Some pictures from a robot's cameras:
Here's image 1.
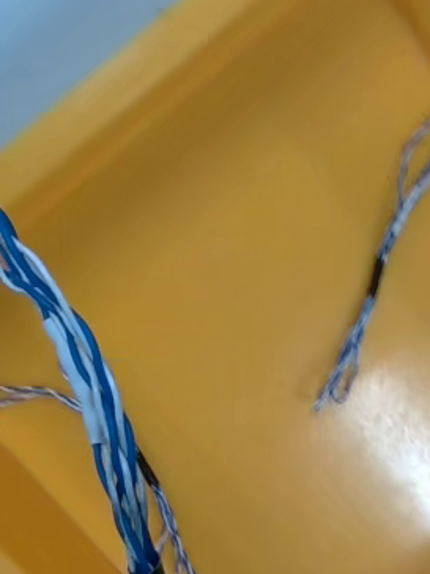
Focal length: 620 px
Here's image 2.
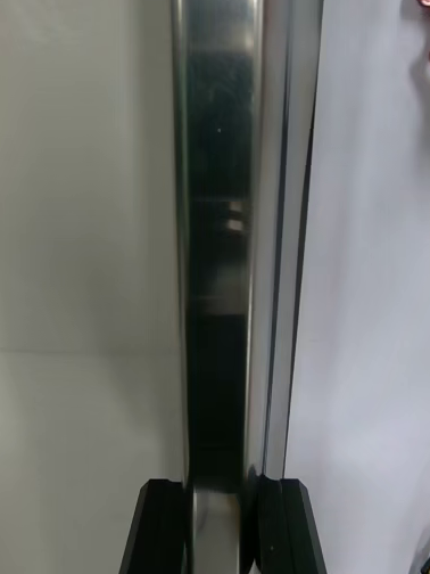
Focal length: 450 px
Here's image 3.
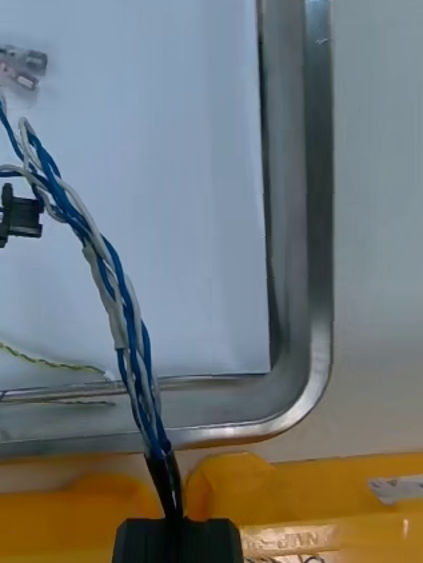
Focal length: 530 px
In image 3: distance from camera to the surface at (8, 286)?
The scene depth at the surface at (8, 286) is 24.1 centimeters.

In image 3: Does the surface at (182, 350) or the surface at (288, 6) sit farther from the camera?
Of the pair the surface at (182, 350) and the surface at (288, 6), the one farther out is the surface at (182, 350).

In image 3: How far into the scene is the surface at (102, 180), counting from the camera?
In camera coordinates, the surface at (102, 180) has a depth of 23.4 centimeters.

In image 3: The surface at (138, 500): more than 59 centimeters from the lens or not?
no

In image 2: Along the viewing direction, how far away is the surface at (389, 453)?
The distance between the lens and the surface at (389, 453) is 11.9 centimeters.

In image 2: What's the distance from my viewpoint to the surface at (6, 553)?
The distance between the lens and the surface at (6, 553) is 13.4 centimeters.

